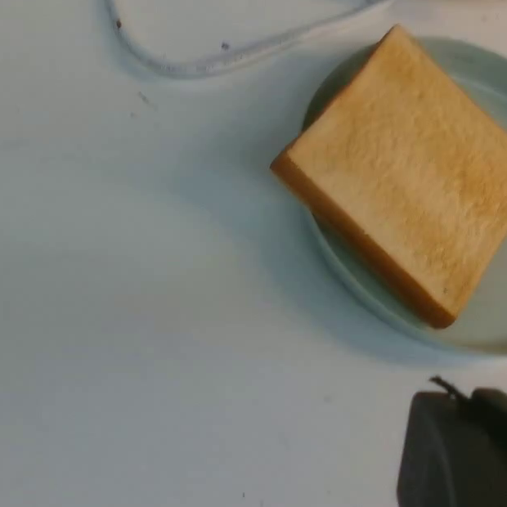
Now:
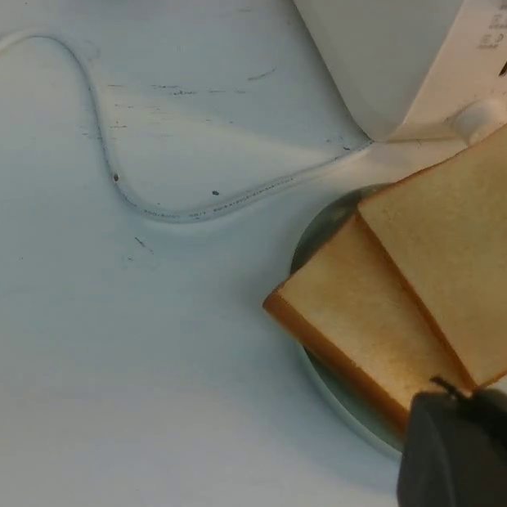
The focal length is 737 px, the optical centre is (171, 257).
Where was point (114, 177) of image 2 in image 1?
[117, 23]
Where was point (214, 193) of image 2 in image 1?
[224, 46]
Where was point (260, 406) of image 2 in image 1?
[263, 268]
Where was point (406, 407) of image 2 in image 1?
[413, 272]
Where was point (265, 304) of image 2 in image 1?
[273, 166]
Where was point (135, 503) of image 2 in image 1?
[133, 359]
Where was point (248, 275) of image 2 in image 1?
[256, 135]
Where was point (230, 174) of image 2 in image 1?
[241, 24]
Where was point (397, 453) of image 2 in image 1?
[400, 318]
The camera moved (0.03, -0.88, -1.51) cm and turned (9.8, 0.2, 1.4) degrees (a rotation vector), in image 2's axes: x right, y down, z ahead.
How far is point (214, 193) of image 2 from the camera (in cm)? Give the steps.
Match in image 1: (224, 46)
Lens distortion: small
Without the rotation = (224, 46) rotated by (-9.8, -0.2, -1.4) degrees = (216, 176)
Parallax in y = 176 - 193 = -17 px
Pixels from centre = 176 - 257 = -81 px
Depth = (focal length * move down - pixels from centre * move ahead) / parallax = (737 * (-0.88) - (-81) * (-1.51)) / (-17) = (-648.56 - 122.31) / (-17) = -770.87 / (-17) = 45.3 cm
